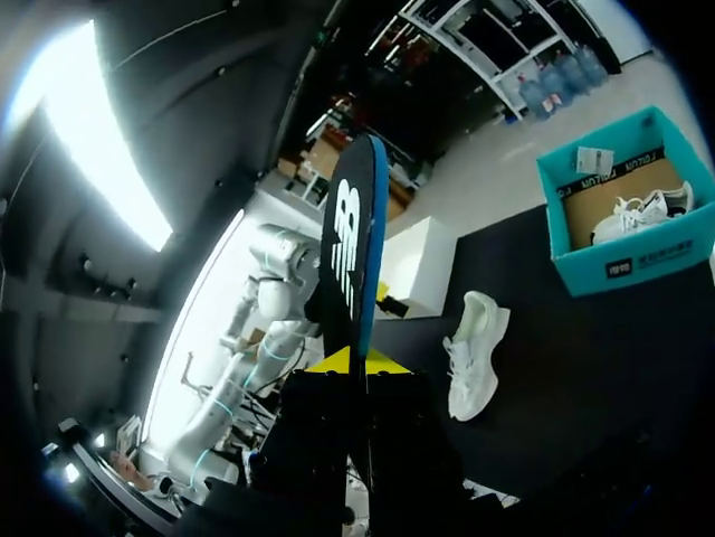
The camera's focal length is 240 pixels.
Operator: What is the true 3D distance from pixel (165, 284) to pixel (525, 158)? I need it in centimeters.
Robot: Somewhere around 612.1 centimeters.
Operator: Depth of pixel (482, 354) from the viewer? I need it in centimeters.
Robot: Pixel (482, 354) sits about 40.8 centimeters away.
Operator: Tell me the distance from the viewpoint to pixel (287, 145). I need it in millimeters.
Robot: Close to 4667 millimeters.
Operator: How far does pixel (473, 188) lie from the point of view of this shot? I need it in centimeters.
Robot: The depth is 223.8 centimeters.
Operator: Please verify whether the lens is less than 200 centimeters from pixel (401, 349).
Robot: yes
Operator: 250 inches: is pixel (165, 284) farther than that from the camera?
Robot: no
